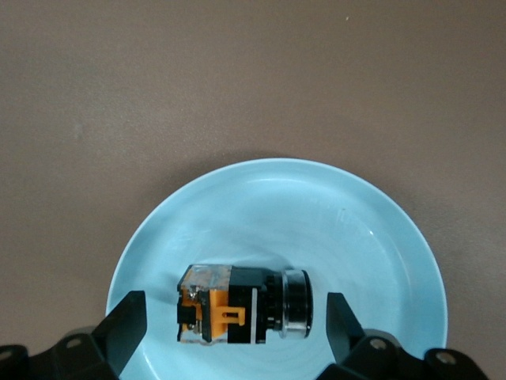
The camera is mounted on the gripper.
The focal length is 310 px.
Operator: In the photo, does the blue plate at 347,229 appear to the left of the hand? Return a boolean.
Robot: false
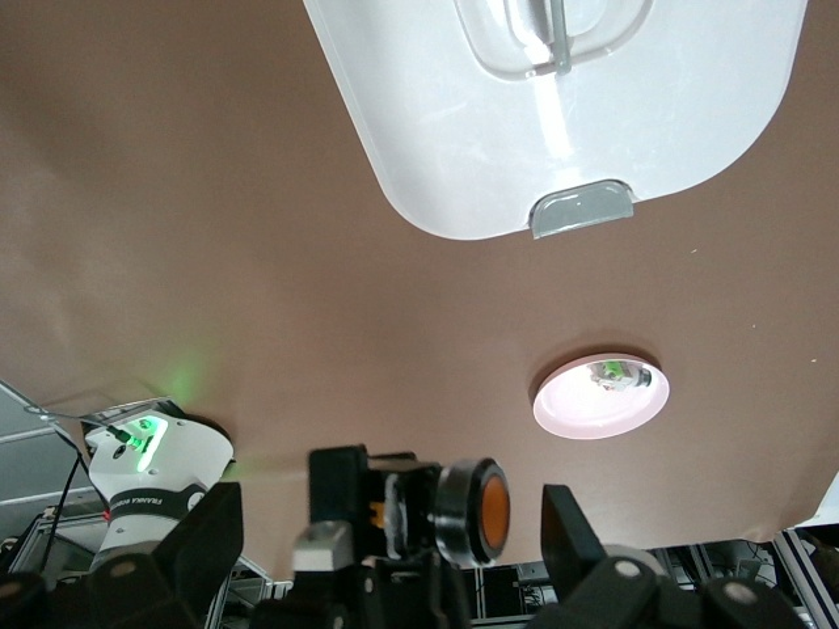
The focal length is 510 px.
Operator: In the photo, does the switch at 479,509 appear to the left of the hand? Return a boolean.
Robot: false
